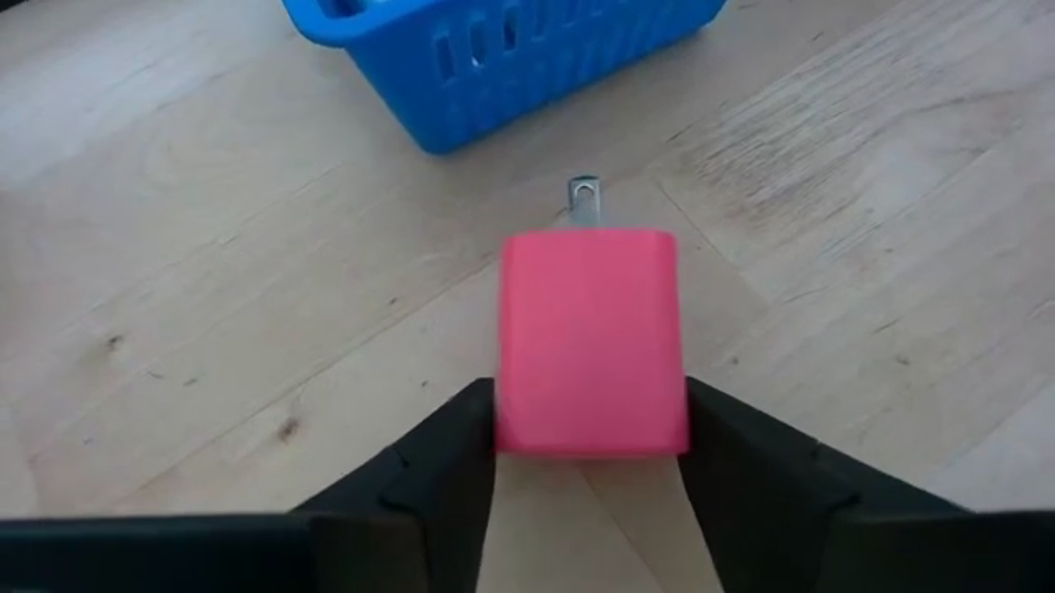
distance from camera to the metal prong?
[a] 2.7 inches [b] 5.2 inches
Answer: b
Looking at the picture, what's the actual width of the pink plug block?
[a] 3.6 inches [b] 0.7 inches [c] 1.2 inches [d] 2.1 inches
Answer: c
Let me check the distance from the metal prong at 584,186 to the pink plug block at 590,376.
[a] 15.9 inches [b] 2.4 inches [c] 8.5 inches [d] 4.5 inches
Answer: b
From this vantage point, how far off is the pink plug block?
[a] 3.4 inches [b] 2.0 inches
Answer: a
